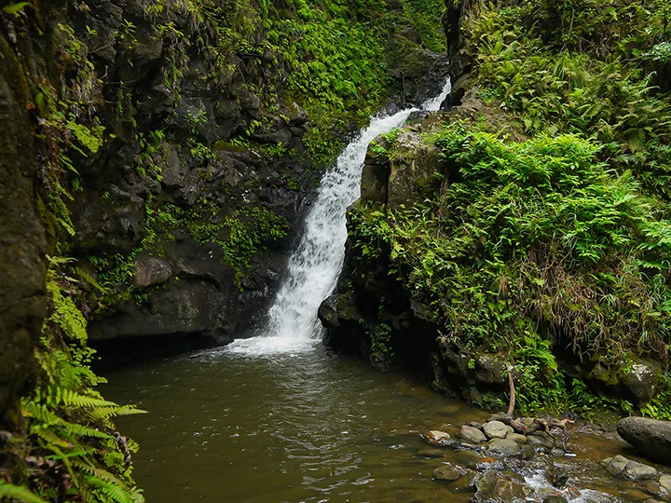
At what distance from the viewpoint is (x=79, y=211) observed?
7.67 m

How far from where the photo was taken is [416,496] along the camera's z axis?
4.26m

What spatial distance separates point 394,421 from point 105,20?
24.8ft

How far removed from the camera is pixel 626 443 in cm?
536

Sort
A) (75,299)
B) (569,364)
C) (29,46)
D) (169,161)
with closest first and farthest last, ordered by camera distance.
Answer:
(29,46)
(75,299)
(569,364)
(169,161)

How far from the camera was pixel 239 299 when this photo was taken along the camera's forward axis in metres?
11.5

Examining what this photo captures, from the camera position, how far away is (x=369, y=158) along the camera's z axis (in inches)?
364

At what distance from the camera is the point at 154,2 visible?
326 inches

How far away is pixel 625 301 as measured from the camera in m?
6.41

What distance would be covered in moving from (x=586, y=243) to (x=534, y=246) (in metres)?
0.71

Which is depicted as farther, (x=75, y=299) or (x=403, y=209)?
(x=403, y=209)

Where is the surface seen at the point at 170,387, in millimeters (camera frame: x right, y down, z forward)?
(-2913, 2385, 7728)

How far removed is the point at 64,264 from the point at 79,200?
476 cm

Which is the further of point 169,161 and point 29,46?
point 169,161

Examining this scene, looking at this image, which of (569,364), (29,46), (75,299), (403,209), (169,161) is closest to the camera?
(29,46)

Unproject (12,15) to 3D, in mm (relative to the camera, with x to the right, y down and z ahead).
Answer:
(-1737, -1270, 2338)

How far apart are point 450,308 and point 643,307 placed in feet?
8.45

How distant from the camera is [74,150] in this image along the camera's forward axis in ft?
21.3

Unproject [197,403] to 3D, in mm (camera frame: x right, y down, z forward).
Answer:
(-2149, 2363, 6825)

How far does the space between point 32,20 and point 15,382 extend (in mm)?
2142

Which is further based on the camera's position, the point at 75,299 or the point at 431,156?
the point at 431,156

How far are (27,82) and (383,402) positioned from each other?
5.96 metres

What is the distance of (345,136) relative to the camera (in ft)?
47.5
